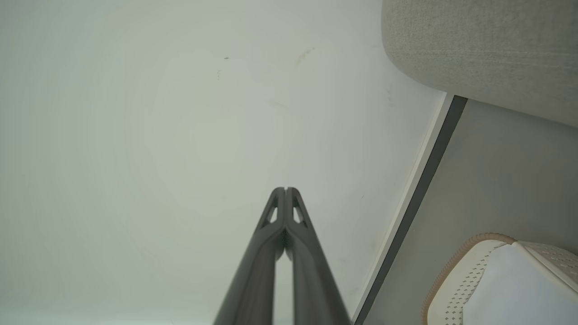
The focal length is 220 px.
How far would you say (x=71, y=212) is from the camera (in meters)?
0.64

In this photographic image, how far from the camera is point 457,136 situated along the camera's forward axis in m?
0.58

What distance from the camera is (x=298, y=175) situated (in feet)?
2.02

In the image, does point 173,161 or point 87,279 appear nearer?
point 173,161

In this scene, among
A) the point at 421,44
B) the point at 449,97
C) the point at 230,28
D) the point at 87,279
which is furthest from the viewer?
the point at 87,279

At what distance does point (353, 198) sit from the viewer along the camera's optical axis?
65.8cm

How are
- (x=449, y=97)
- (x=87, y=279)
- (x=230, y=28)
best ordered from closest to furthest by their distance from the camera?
(x=230, y=28), (x=449, y=97), (x=87, y=279)

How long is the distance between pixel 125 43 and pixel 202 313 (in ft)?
3.08

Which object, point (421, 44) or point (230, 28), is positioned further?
point (230, 28)

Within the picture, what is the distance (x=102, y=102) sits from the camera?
1.645 feet

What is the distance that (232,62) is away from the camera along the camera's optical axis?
479 mm

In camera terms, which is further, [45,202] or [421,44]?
[45,202]

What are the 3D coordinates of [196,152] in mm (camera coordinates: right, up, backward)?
(-235, 72, -571)

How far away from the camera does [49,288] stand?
0.79m

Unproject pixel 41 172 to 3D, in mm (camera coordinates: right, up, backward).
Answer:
(-670, 22, -568)

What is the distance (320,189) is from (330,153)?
4.37 inches

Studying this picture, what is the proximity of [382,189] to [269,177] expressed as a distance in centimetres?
33.6

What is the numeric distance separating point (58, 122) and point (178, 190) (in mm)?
323

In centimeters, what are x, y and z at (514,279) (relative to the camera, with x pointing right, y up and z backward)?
(37.5, -16.4, -33.8)

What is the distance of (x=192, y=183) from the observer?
61.0 centimetres

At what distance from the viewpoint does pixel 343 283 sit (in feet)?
2.72

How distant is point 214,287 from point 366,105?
794mm

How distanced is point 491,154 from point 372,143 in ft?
0.86
